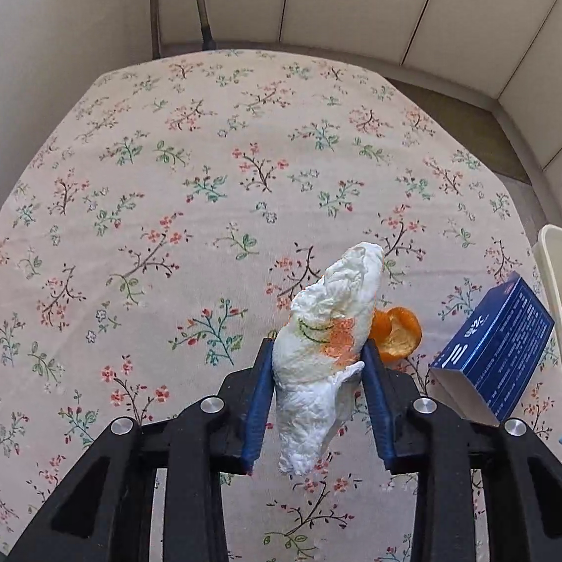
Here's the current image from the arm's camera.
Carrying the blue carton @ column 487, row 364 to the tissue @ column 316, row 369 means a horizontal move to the left in the frame.
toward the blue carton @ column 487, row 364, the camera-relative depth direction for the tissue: farther
